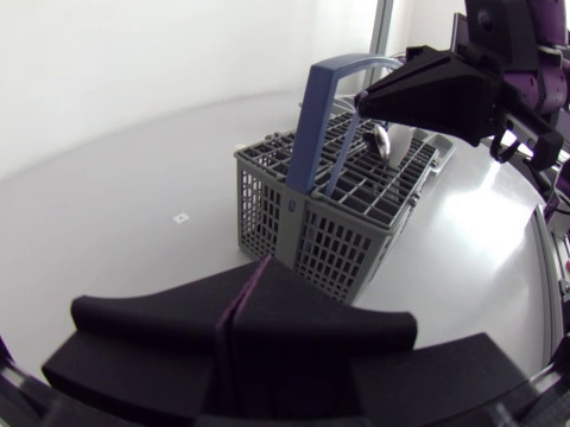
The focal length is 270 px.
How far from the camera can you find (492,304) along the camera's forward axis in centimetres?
25.6

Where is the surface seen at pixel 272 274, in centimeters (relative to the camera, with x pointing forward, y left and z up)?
(8.2, 0.4, -1.9)

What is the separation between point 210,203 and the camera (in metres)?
0.363

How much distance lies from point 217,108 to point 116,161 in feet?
1.192

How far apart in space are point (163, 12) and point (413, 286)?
730 millimetres

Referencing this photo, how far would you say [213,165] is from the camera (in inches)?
17.56

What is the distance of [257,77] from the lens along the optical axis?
2.662 feet

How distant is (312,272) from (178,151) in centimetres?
38.7

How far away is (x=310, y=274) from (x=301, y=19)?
97.4cm

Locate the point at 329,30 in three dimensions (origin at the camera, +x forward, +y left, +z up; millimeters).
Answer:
(965, -199, 794)

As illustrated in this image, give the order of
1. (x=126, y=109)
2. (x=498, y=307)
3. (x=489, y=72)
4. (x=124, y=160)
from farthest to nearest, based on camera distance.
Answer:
1. (x=126, y=109)
2. (x=124, y=160)
3. (x=498, y=307)
4. (x=489, y=72)

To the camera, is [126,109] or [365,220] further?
[126,109]

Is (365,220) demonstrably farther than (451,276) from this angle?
No

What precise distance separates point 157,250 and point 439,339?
32.3cm

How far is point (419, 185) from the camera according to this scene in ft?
0.721

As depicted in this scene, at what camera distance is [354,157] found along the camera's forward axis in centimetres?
24.3

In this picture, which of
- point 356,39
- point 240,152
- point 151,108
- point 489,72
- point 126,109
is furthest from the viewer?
point 356,39

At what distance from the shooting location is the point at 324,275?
20.1cm

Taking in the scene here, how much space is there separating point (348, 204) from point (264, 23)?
2.626 ft

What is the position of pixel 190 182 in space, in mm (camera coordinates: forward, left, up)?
(398, 147, 48)

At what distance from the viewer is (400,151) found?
0.237 meters

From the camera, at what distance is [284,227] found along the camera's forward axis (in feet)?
0.650

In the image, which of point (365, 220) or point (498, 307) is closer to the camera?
point (365, 220)
